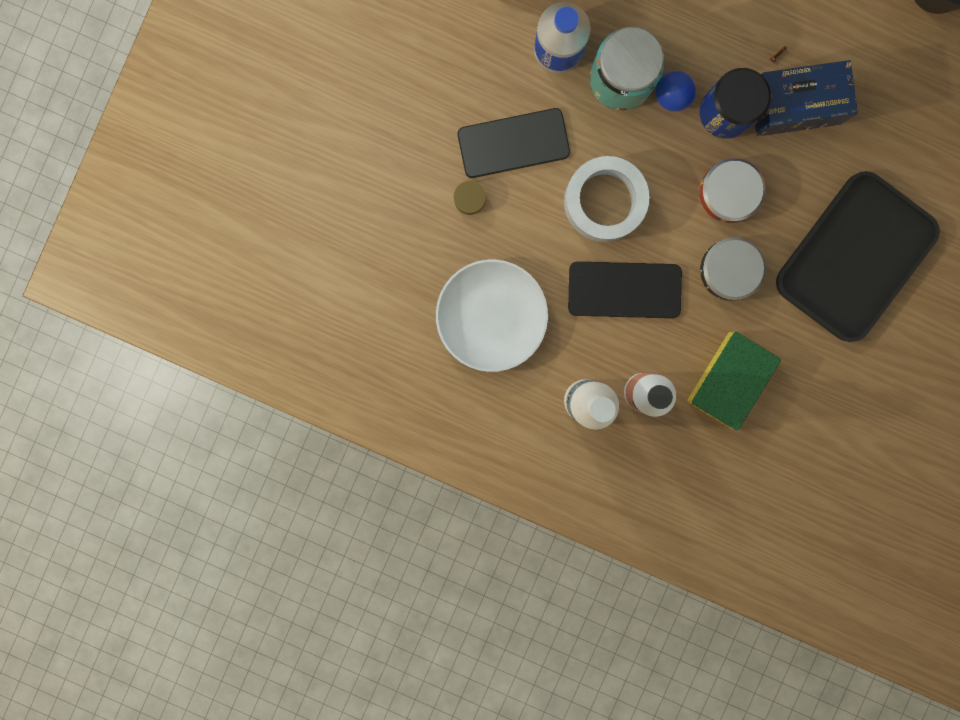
From the viewpoint of this photo, the bottle located at (x=650, y=394) is 4.9 ft away.
The actual distance between pixel (x=922, y=210) and the box located at (x=808, y=98) is close to 0.8 ft.
The Euclidean distance from the sponge located at (x=734, y=380) to the bottle located at (x=650, y=394) measures 0.6 ft.
Seen from the camera, the box located at (x=808, y=98) lies at a depth of 5.2 ft.
A string stretched from pixel (x=843, y=86) to pixel (x=496, y=298) would measure 1.8 ft.
The distance from the camera to pixel (x=470, y=278) is 5.4 ft.
From the lens, the sponge located at (x=734, y=380) is about 5.3 ft away.
